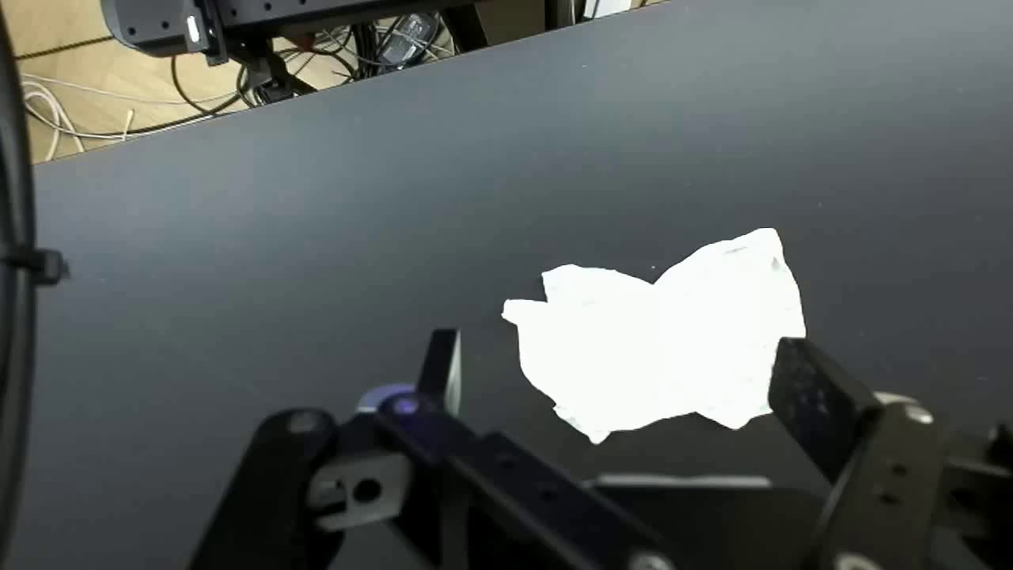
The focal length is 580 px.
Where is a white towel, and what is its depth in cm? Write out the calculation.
Location: (665, 341)
Opposite edges: (523, 371), (803, 318)
Size in the image = √((803 - 523)² + (371 - 318)²) = 285 px
Actual size ≈ 24.2 cm
Distance = focal length × actual size / size in the image = 580 × 24.2 / 285 = 49.2 cm
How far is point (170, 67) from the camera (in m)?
1.479
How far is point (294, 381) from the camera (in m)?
0.527
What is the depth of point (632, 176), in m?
0.489
